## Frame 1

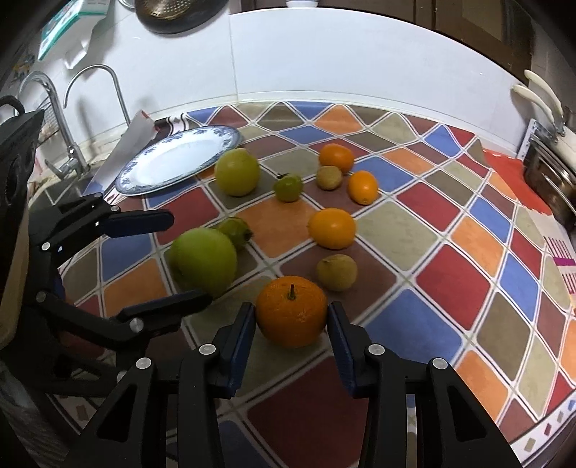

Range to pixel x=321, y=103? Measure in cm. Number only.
34.8
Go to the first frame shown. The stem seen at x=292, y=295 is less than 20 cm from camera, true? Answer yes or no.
yes
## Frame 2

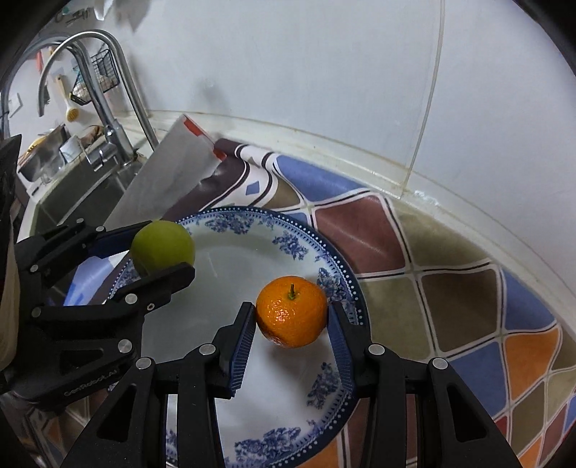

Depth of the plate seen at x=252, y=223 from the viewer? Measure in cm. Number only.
18.8
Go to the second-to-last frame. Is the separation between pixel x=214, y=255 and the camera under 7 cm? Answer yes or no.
no
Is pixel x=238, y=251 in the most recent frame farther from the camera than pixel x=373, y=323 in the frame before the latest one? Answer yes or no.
yes
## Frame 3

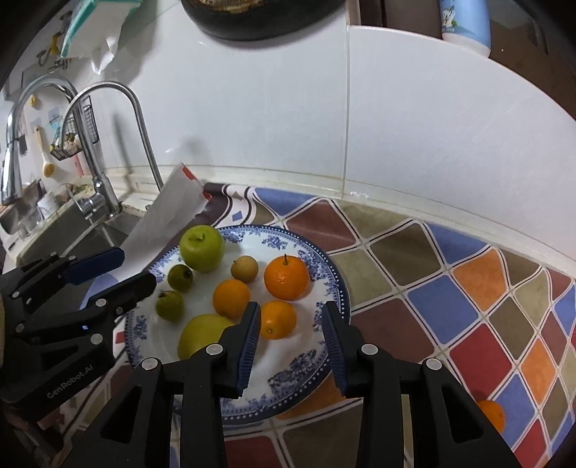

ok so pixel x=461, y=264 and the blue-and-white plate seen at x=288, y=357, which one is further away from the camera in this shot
pixel x=461, y=264
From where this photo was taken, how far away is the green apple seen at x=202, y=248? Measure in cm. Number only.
20.5
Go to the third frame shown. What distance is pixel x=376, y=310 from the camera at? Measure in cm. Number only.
18.9
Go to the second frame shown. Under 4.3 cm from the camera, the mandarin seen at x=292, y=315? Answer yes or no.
no
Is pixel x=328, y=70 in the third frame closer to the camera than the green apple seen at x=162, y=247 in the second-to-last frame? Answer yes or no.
no
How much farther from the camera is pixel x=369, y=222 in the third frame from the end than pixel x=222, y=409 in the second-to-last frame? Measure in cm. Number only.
8.7
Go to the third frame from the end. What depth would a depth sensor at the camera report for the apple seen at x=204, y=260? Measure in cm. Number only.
12.7
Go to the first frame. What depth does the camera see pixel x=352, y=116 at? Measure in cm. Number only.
34.7
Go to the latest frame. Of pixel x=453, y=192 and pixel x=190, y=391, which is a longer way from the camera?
pixel x=453, y=192
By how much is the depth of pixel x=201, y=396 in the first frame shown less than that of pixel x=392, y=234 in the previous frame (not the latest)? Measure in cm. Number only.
10.7
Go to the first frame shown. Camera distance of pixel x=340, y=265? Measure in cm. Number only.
14.3
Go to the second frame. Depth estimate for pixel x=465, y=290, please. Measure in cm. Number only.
13.1
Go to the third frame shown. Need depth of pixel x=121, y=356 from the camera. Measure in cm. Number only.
15.1
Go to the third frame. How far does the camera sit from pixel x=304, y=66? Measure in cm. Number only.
17.7
